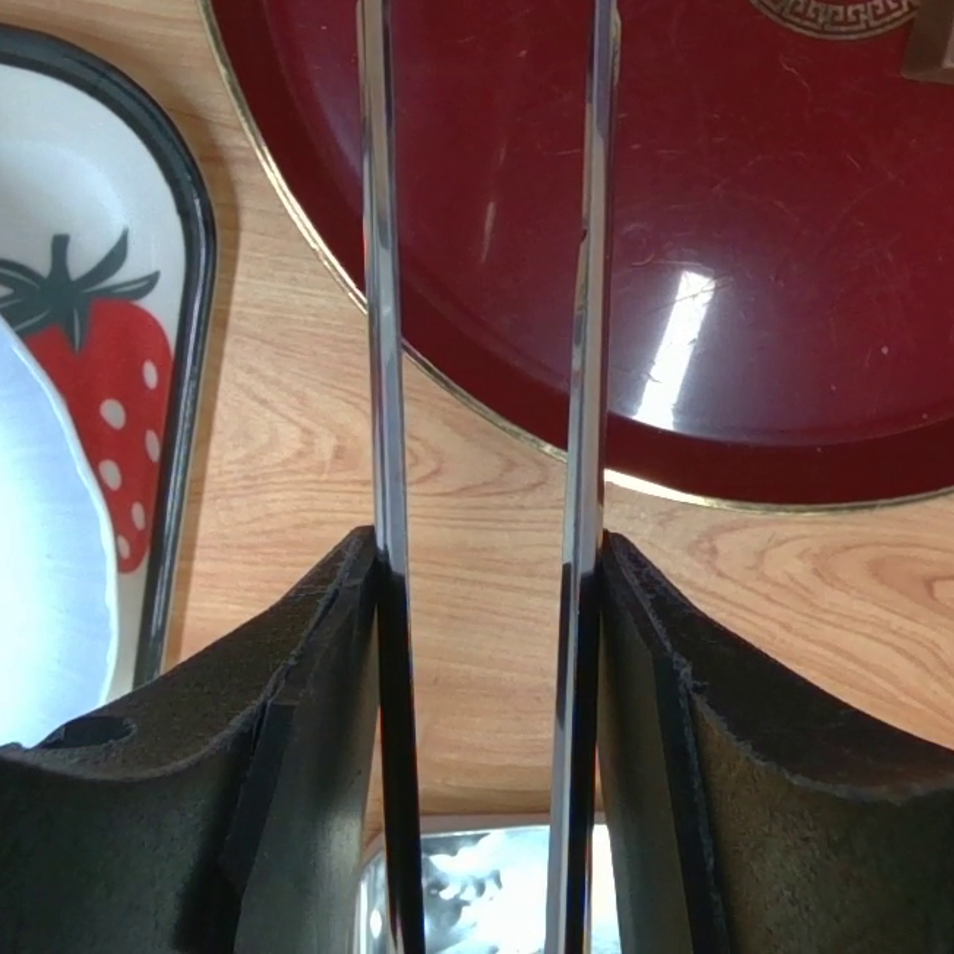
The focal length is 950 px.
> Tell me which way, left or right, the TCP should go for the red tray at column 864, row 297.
right
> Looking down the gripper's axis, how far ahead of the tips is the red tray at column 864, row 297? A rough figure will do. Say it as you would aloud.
one hundred eleven millimetres
